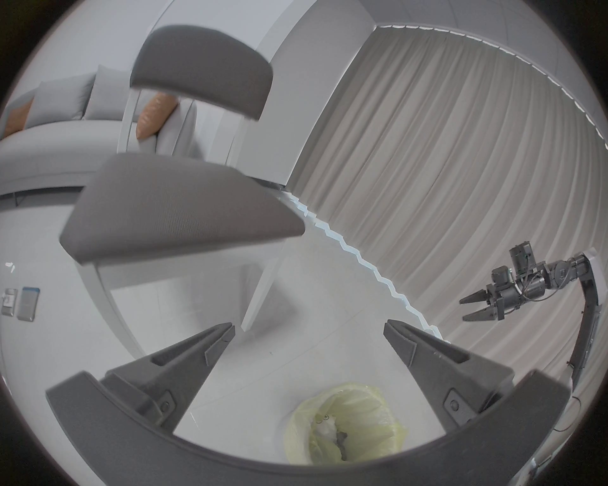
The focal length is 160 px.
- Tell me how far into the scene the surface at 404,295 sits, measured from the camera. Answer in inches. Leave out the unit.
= 48.6
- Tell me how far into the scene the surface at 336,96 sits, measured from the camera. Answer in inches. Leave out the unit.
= 62.1
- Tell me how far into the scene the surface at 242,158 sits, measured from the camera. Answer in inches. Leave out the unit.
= 62.7
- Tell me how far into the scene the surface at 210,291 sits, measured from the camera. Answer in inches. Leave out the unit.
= 22.6
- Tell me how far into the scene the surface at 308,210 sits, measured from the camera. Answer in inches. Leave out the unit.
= 75.1
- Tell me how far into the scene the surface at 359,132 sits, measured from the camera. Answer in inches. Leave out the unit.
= 57.1
